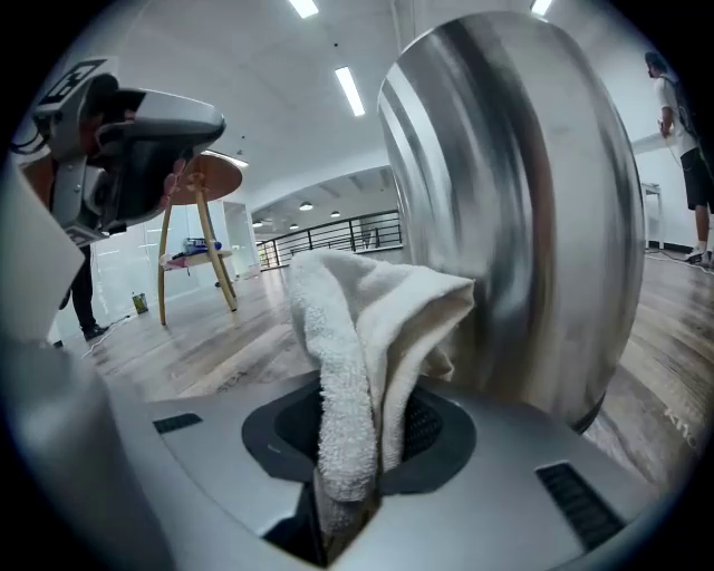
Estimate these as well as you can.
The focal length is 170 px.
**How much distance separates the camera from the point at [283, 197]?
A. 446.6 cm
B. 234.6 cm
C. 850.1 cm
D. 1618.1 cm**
A

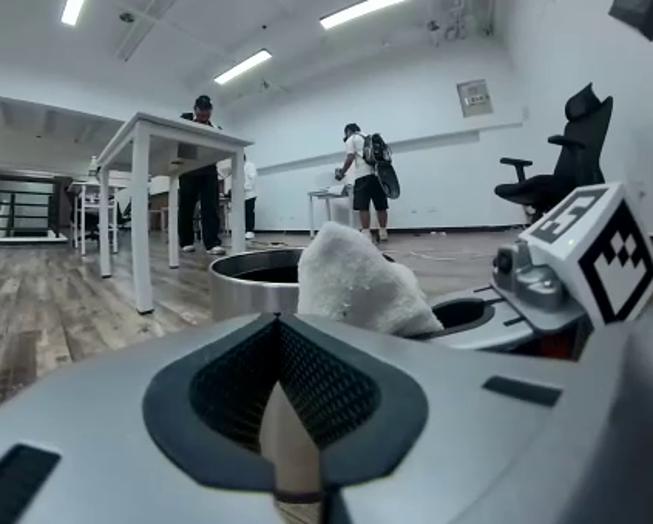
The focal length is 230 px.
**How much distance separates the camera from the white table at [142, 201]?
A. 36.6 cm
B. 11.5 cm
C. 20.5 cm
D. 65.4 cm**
D

